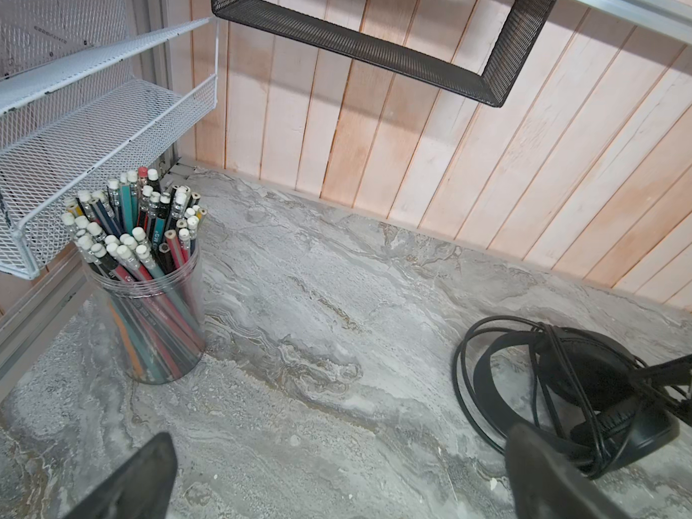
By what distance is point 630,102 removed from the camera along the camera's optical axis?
19.80 inches

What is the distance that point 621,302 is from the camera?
0.649 meters

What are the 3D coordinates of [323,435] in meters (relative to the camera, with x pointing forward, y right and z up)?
(0.352, -0.024, -0.170)

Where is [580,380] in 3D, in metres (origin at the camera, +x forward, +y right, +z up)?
(0.414, 0.283, -0.136)

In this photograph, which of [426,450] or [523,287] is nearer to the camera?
[426,450]

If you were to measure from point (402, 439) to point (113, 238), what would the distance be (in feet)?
1.076

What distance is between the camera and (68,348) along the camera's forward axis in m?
0.342

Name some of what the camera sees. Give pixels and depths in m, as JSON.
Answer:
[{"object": "black padded headset", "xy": [591, 367], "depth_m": 0.410}]

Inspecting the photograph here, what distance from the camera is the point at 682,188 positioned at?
1.878 feet

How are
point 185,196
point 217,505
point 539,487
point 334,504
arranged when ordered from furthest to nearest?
point 334,504, point 217,505, point 185,196, point 539,487

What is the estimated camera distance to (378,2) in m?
0.456

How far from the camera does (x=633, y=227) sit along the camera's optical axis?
624 mm

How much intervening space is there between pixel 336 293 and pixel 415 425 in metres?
0.185

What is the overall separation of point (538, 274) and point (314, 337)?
0.455 metres

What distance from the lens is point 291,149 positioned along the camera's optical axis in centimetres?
60.0

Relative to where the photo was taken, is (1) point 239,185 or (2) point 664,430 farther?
(1) point 239,185

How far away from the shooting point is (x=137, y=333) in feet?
0.948

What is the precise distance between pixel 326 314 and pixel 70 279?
1.054 ft
